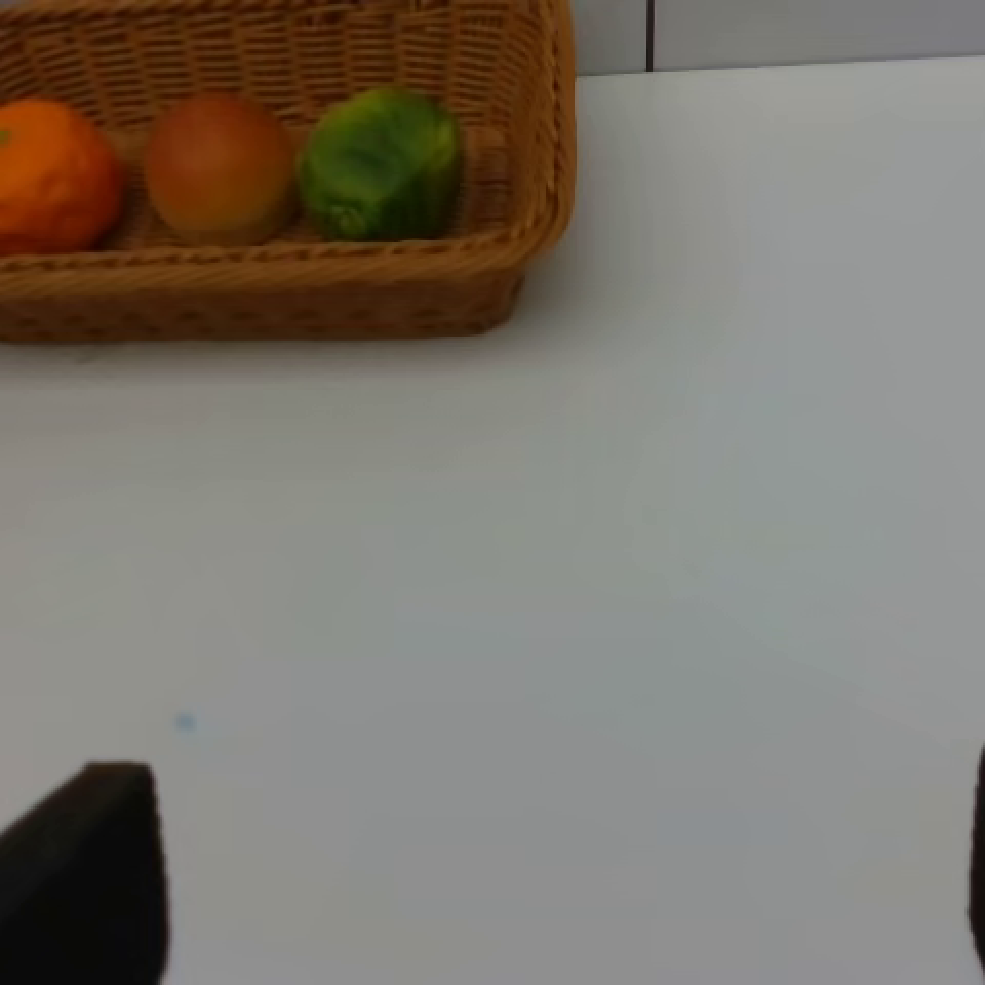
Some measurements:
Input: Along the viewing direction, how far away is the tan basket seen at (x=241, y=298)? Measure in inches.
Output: 19.1 inches.
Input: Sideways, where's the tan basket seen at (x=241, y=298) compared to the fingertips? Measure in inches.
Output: 4.4 inches left.
